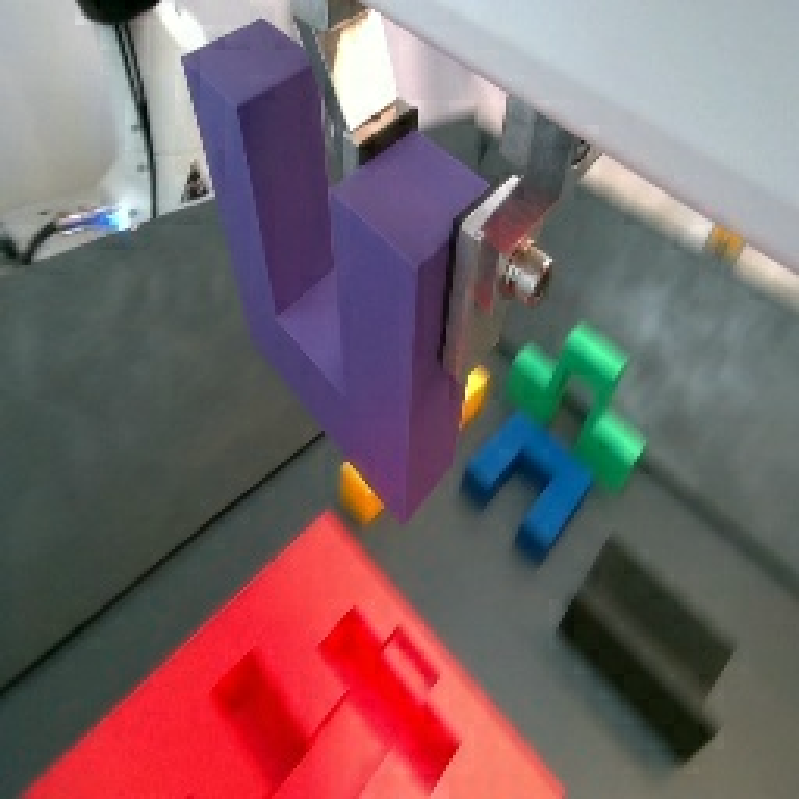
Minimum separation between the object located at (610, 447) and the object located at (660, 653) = 87mm
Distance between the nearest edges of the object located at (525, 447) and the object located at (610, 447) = 33mm
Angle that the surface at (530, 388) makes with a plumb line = 1°
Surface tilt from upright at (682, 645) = 39°
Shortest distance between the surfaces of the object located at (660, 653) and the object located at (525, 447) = 34mm
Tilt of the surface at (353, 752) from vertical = 85°
